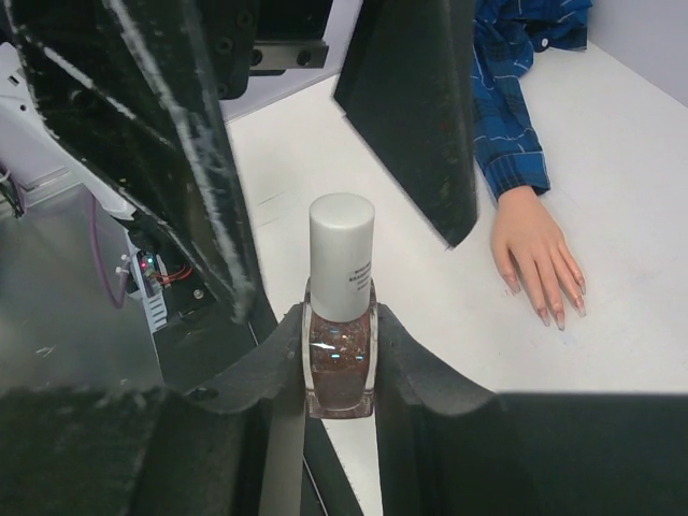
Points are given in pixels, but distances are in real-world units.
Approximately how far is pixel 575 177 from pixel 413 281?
11.25 inches

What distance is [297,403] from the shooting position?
0.338 feet

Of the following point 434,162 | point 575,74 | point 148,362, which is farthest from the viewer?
point 575,74

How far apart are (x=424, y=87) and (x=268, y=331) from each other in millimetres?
476

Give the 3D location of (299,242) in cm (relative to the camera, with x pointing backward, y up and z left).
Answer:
(-61.9, 3.0, 6.8)

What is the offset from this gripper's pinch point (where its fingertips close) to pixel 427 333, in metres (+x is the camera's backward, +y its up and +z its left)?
(-0.376, -0.071, -0.103)

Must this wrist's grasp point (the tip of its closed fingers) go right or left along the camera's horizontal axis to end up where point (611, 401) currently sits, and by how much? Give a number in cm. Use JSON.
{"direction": "right", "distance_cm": 2.3}

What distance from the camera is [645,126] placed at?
0.63 metres

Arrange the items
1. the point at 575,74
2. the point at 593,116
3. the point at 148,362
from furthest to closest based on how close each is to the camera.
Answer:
the point at 575,74 → the point at 593,116 → the point at 148,362

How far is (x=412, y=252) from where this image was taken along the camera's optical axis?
0.58m

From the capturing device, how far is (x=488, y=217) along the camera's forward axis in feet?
1.94

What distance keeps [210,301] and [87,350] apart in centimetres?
18.6

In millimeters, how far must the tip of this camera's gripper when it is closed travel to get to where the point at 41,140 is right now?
435

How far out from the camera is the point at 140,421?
3.4 centimetres

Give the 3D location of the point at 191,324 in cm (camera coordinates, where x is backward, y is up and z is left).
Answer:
(-57.8, -8.4, 21.2)

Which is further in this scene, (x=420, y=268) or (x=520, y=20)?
(x=520, y=20)

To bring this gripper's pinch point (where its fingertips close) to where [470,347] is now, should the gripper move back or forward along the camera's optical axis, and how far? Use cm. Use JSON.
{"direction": "forward", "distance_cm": 35.9}

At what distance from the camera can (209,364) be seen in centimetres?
54.4

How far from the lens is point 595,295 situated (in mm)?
517

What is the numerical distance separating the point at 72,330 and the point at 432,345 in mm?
511

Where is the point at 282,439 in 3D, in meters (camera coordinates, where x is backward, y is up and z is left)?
(-0.082, -0.035, 0.012)

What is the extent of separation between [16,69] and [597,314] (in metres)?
0.65

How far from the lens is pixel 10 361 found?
0.59 m

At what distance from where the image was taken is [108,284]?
2.078 feet

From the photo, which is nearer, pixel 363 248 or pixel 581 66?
pixel 363 248

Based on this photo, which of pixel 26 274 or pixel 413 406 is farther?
pixel 26 274

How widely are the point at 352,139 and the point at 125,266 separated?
0.41m
